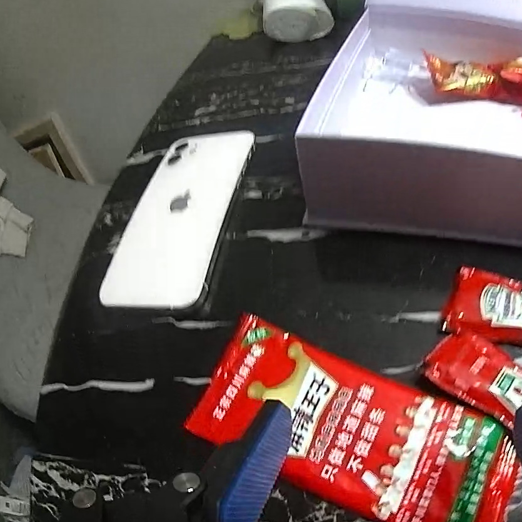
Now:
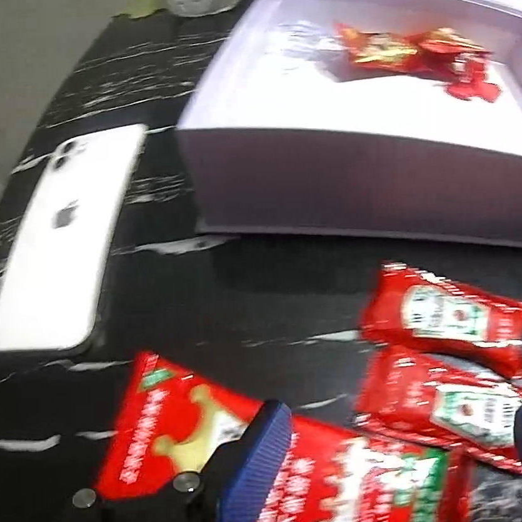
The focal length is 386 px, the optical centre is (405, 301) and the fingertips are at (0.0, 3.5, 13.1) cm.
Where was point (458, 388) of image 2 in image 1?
[514, 372]
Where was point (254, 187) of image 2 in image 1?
[357, 188]
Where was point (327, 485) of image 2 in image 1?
[395, 434]
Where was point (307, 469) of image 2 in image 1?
[378, 418]
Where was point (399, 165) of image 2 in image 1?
[479, 178]
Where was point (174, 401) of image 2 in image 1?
[270, 355]
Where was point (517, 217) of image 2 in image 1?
out of view
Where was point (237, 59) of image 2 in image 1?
[336, 81]
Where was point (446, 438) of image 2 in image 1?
[502, 410]
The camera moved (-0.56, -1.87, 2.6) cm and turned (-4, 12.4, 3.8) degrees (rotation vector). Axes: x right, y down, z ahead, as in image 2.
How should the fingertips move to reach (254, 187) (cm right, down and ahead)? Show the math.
Match in image 1: (357, 188)
Lens distortion: too large to triangulate
Estimated depth ≈ 14.4 cm
Right of the camera ≈ -6.1 cm
Down from the camera ≈ -4.6 cm
Offset = (right, down, depth) - fingertips = (-6.1, -4.6, 14.4) - (0.0, 3.5, 13.1) = (-6.1, -8.1, 1.3) cm
Would closing now pinch that exact spot? no
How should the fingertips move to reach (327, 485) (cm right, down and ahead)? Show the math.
Match in image 1: (395, 434)
Lens distortion: too large to triangulate
Estimated depth ≈ 11.8 cm
Right of the camera ≈ -2.6 cm
Down from the camera ≈ 6.2 cm
Offset = (right, down, depth) - fingertips = (-2.6, 6.2, 11.8) - (0.0, 3.5, 13.1) = (-2.6, 2.7, -1.3) cm
Would closing now pinch that exact spot? no
